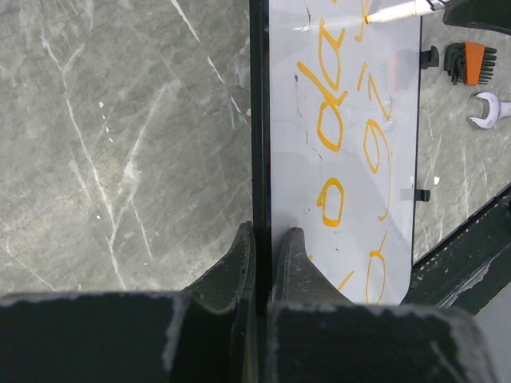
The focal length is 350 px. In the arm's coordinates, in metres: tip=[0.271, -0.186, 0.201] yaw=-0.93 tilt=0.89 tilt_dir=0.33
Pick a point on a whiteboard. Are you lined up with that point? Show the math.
Whiteboard: at (343, 63)
Going straight down, the gripper lands at: (212, 201)
Error right in the picture ≈ 0.044 m
Error up in the picture ≈ 0.084 m
Picture right, in the arm's axes = (cos(yaw), sin(yaw)) = (cos(-0.93), sin(-0.93)) = (0.598, -0.802)
Picture up, in the arm's axes = (-sin(yaw), cos(yaw)) = (0.802, 0.598)
Move = error right × picture right + error up × picture up = 0.044 × (0.598, -0.802) + 0.084 × (0.802, 0.598) = (0.094, 0.015) m
New position = tip + move = (0.271, -0.186) + (0.094, 0.015) = (0.365, -0.171) m
Distance to move = √(0.094² + 0.015²) = 0.095 m
Lined up (within 0.02 m)? 0.095 ≥ 0.02, so no
